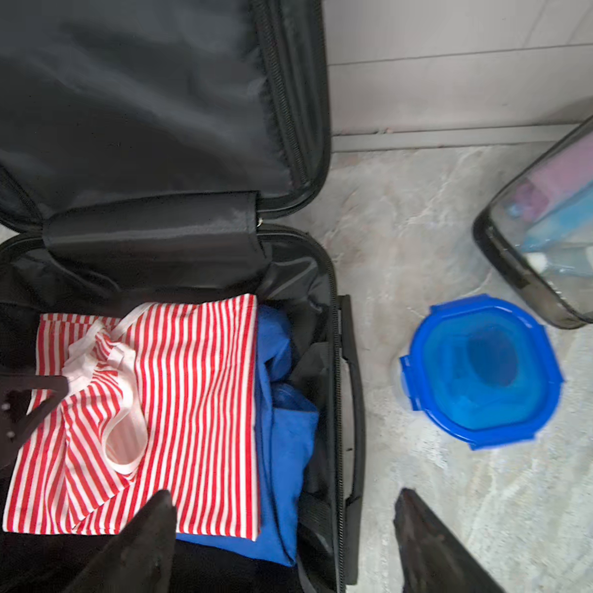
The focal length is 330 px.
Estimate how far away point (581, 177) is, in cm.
31.4
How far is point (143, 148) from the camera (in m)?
0.274
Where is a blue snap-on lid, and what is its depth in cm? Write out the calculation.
Pixel: (483, 369)
Opposite edges: (446, 432), (523, 310)
Apparent size = sqrt((523 - 446)**2 + (432 - 310)**2) = 144 px
Actual size ~ 8.8 cm
Distance from the camera = focal length * actual size / apparent size = 330 * 8.8 / 144 = 20.2 cm
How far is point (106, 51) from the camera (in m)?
0.225
